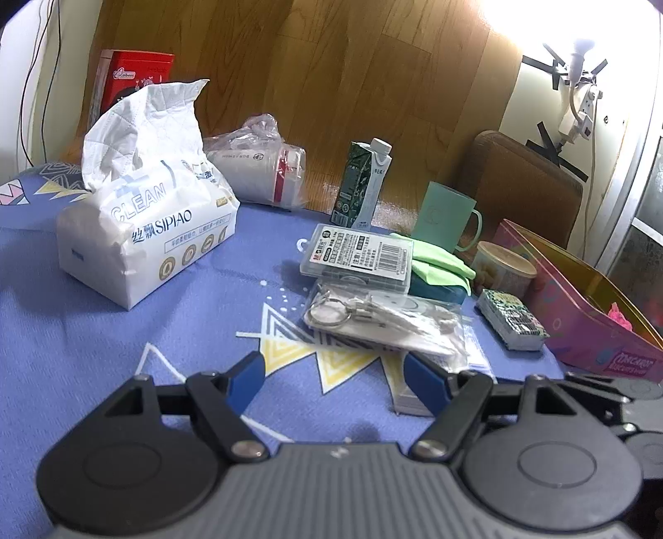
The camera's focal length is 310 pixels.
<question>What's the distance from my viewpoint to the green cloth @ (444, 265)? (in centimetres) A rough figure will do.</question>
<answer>I'd say 28 cm.</answer>
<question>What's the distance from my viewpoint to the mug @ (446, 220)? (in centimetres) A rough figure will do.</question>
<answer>I'd say 43 cm.</answer>
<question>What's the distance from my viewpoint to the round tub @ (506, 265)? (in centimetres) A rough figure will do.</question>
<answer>I'd say 31 cm.</answer>
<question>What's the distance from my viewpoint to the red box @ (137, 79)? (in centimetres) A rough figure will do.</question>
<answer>I'd say 24 cm.</answer>
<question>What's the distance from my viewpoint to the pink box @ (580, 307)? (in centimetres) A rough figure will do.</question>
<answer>I'd say 24 cm.</answer>
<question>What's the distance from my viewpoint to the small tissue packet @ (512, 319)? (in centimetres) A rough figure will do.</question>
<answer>I'd say 27 cm.</answer>
